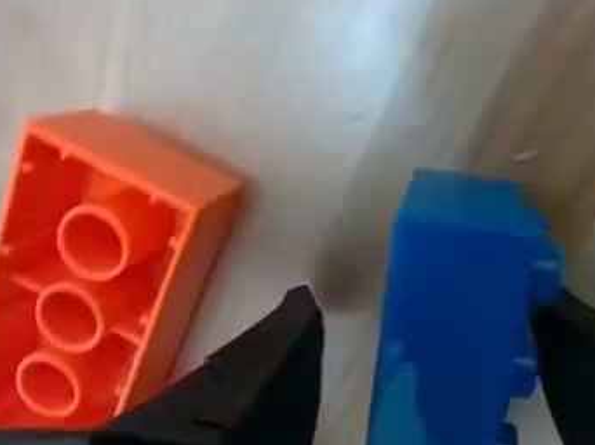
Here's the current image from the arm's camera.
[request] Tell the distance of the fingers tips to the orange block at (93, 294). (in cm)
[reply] about 5.9 cm
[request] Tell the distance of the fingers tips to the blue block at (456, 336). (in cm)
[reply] about 3.0 cm
